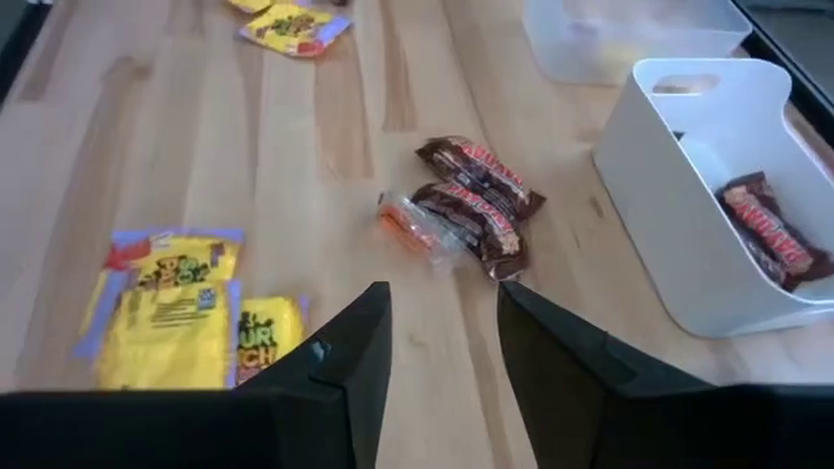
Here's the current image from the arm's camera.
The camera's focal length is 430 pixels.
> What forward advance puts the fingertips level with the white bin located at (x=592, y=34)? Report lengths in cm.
32.3 cm
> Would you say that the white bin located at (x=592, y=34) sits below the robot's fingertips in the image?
No
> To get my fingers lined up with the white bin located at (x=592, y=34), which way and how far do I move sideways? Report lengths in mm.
Right 148 mm
